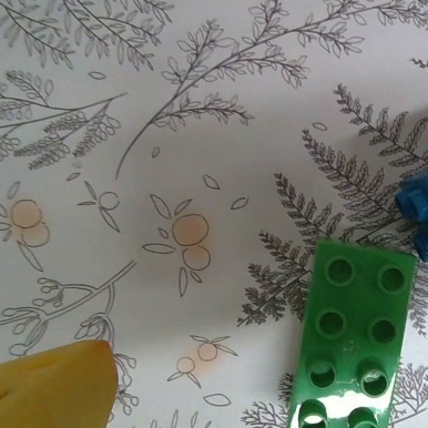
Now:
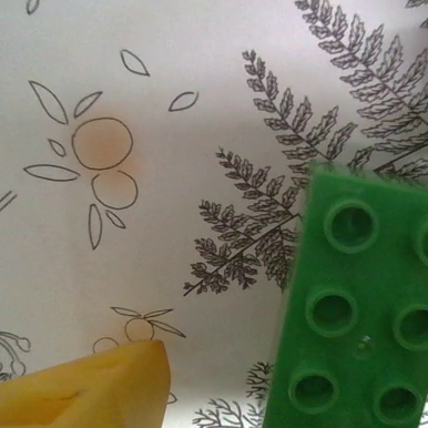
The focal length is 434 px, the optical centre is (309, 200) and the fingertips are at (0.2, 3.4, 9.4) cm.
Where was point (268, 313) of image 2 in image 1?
[292, 338]
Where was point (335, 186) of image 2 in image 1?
[330, 249]
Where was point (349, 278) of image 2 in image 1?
[340, 303]
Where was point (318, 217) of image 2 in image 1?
[321, 266]
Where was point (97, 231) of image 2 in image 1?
[184, 284]
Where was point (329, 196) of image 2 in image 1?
[326, 254]
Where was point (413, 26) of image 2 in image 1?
[373, 155]
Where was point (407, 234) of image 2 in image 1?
[372, 275]
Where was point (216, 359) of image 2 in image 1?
[258, 371]
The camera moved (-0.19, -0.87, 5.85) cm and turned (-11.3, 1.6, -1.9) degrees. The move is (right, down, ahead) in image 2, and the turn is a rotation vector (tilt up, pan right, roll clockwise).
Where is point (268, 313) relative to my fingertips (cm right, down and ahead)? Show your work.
Same point in image 1: (292, 338)
Lens distortion: small
Corrected for the turn = (292, 338) rotated by (11.3, -1.6, 1.9) degrees = (278, 248)
Parallax in y = 248 - 313 = -65 px
Pixels from centre = 248 - 200 = 48 px
Depth = (focal length × move down - pixels from centre × move ahead) / parallax = (434 × (-0.87) - 48 × 5.85) / (-65) = (-377.58 - 280.8) / (-65) = -658.38 / (-65) = 10.1 cm
Right of the camera = (x - centre x) × depth / focal length = (268 - 309) × 10.1 / 434 = -1.0 cm
Down from the camera = (y - centre y) × depth / focal length = (313 - 200) × 10.1 / 434 = 2.6 cm
From the fingertips = (right, down, depth) - fingertips = (-1.0, 2.6, 10.1) - (0.2, 3.4, 9.4) = (-1.2, -0.8, 0.7) cm
Is that point where the fingertips would close? maybe
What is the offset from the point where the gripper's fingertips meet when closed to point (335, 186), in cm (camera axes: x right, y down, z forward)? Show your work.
Same point in image 1: (330, 249)
Lens distortion: small
Corrected for the turn = (330, 249) rotated by (11.3, -1.6, 1.9) degrees = (318, 164)
Parallax in y = 164 - 186 = -22 px
Pixels from centre = 164 - 200 = -36 px
Depth = (focal length × move down - pixels from centre × move ahead) / parallax = (434 × (-0.87) - (-36) × 5.85) / (-22) = (-377.58 - (-210.6)) / (-22) = -166.98 / (-22) = 7.6 cm
Right of the camera = (x - centre x) × depth / focal length = (335 - 309) × 7.6 / 434 = 0.5 cm
Down from the camera = (y - centre y) × depth / focal length = (186 - 200) × 7.6 / 434 = -0.2 cm
From the fingertips = (right, down, depth) - fingertips = (0.5, -0.2, 7.6) - (0.2, 3.4, 9.4) = (0.3, -3.6, -1.8) cm
Is that point where the fingertips would close? no
